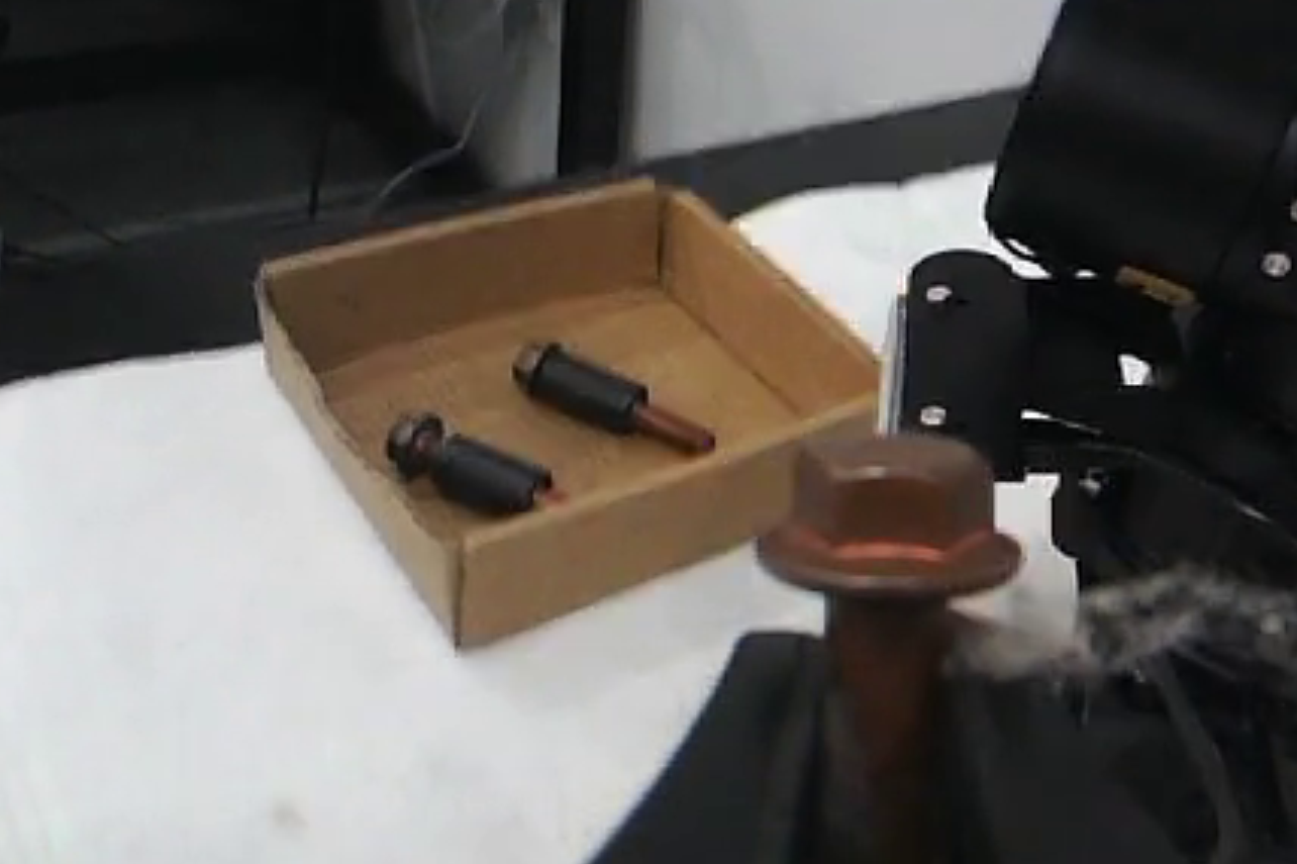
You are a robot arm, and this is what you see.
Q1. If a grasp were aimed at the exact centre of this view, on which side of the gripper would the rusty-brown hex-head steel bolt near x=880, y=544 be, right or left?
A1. right

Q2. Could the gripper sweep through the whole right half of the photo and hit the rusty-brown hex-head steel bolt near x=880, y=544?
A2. yes

